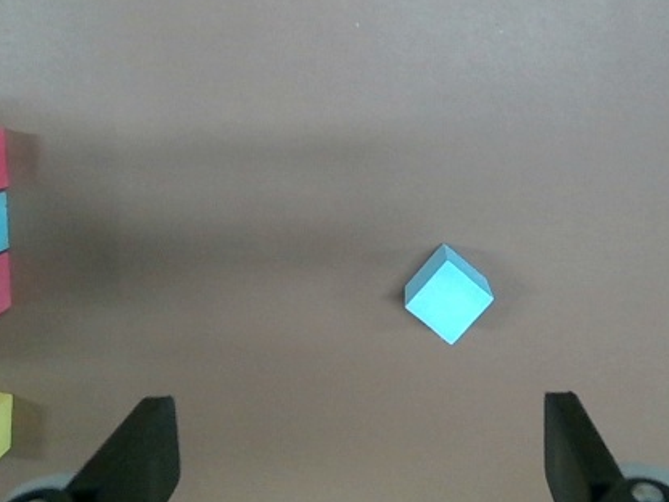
**How much approach distance remains between the fingertips and the light blue block @ [449, 293] (cm)? Roughly is fine. Use a full sentence.**
To be level with the light blue block @ [449, 293], the gripper must still advance 40 cm.

**how much do we shift the wrist sideways to center the fingers on the light blue block @ [449, 293]
(Unit: cm) Roughly is fine. Use a full sentence.**
The left/right displacement of the light blue block @ [449, 293] relative to the tool tip is 6 cm right.

